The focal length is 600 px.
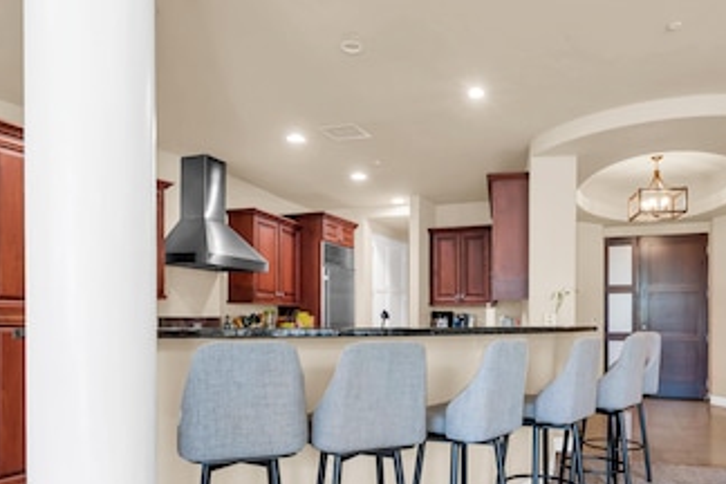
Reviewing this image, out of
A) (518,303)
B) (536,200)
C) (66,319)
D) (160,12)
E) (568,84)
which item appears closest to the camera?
(66,319)

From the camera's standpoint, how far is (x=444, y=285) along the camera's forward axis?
6872 mm

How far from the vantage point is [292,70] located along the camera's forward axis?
391 cm

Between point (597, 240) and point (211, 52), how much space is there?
20.1 ft

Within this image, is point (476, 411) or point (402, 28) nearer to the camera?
point (476, 411)

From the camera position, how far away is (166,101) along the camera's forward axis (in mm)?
4408

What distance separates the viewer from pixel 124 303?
1.78 metres

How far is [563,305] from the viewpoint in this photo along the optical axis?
4.95 m

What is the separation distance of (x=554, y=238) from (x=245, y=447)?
3695 mm

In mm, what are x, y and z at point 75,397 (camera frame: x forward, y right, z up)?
(1699, -797, -447)

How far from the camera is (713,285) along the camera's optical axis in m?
7.37

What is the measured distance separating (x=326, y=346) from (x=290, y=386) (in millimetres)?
596

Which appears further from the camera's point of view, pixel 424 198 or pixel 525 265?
pixel 424 198

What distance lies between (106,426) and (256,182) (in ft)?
16.3

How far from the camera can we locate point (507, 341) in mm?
2382

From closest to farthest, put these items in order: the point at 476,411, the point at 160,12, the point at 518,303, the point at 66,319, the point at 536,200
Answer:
the point at 66,319 < the point at 476,411 < the point at 160,12 < the point at 536,200 < the point at 518,303

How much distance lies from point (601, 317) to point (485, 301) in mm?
2408

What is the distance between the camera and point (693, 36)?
334cm

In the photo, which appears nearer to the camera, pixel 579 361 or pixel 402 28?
pixel 579 361

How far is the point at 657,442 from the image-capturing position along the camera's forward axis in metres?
4.88

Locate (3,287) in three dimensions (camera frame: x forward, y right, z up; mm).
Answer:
(3724, -2101, -306)

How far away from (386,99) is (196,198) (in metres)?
1.61

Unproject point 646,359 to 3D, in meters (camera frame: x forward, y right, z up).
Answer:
(3.56, 1.80, -0.75)
